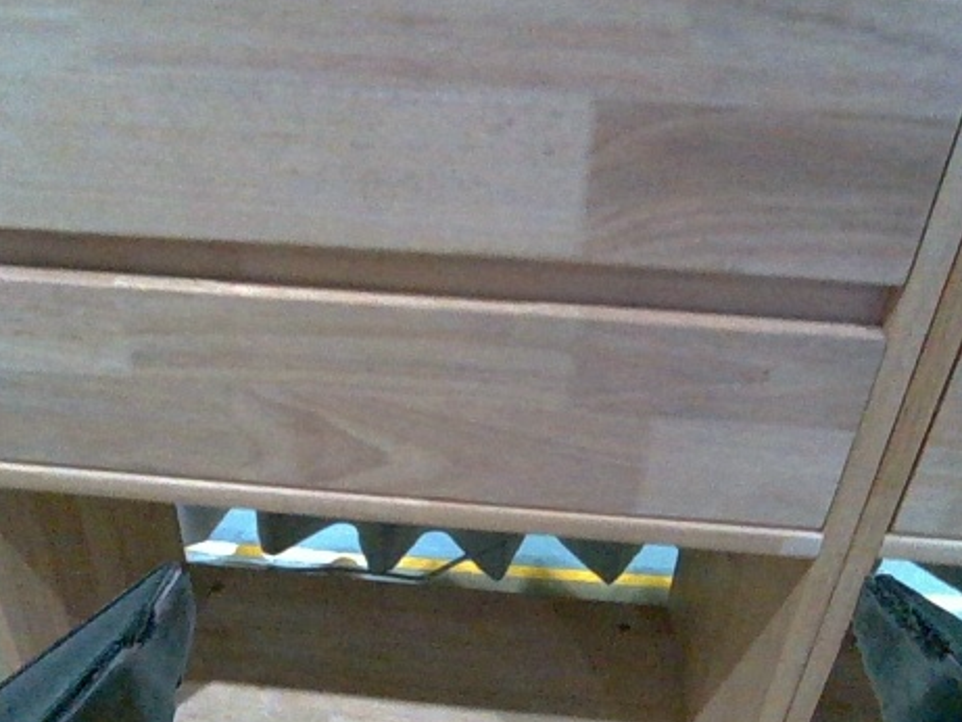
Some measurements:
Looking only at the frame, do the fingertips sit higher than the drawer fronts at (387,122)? No.
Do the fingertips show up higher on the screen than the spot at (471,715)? Yes.
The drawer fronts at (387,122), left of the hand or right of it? Left.
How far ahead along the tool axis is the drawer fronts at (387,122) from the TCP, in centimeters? Approx. 33.7 cm.
